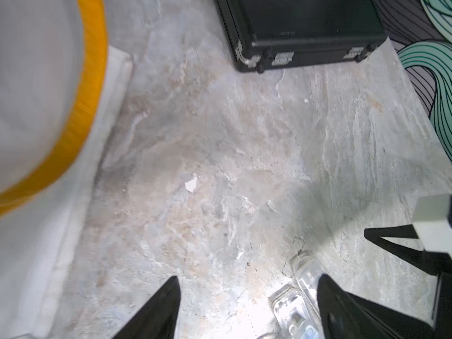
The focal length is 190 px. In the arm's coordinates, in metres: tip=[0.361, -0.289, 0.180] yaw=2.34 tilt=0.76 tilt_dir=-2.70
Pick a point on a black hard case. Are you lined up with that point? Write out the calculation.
Black hard case: at (282, 33)
Going straight down, the gripper lands at: (211, 245)
Error right in the picture ≈ 0.082 m
Error up in the picture ≈ 0.282 m
Picture right, in the arm's axes = (cos(yaw), sin(yaw)) = (cos(2.34), sin(2.34)) = (-0.696, 0.718)
Picture up, in the arm's axes = (-sin(yaw), cos(yaw)) = (-0.718, -0.696)
Move = error right × picture right + error up × picture up = 0.082 × (-0.696, 0.718) + 0.282 × (-0.718, -0.696) = (-0.260, -0.137) m
Goal = tip + move = (0.361, -0.289) + (-0.260, -0.137) = (0.101, -0.426) m
Length of the move = √((-0.260)² + (-0.137)²) = 0.294 m
Lined up (within 0.02 m)? 0.294 ≥ 0.02, so no
